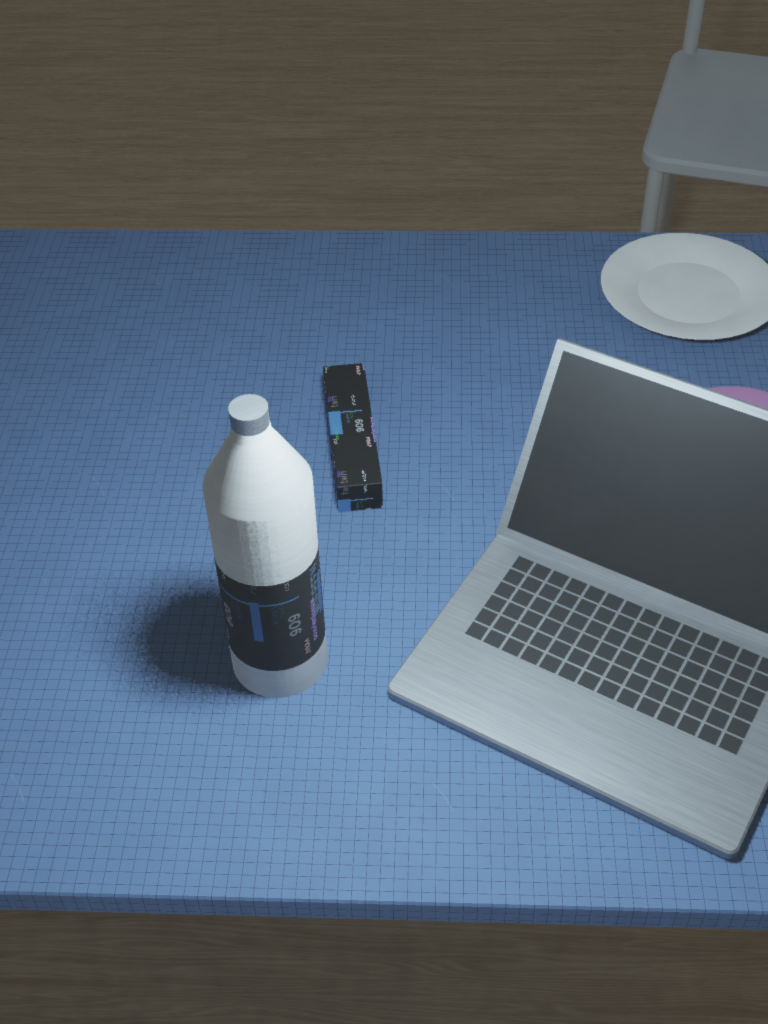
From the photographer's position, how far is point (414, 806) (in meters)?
1.092

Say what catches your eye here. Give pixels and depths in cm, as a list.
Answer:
- laptop [621,603]: 122.3 cm
- bottle [266,554]: 103.3 cm

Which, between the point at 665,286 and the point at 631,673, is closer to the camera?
the point at 631,673

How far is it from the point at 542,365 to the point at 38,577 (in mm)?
609

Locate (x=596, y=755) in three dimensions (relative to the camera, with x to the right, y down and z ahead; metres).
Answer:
(0.182, 0.208, 1.109)

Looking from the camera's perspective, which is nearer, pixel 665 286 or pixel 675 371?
pixel 675 371

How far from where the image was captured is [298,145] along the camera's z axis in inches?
123.80

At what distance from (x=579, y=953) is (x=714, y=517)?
2.572 feet

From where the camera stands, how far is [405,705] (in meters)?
1.161

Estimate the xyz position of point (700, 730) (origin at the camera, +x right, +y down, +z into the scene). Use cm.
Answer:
(27.5, 19.0, 112.4)

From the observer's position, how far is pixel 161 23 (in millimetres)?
3607

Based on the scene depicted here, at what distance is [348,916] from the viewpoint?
1.050 meters

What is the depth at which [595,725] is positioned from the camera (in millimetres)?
1130

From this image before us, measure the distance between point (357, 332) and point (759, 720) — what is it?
0.670 meters

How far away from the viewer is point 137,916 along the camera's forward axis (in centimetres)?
176.5

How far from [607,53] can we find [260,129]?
3.173 feet

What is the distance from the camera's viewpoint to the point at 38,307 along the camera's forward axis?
1.581 m

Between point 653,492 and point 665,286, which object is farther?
point 665,286
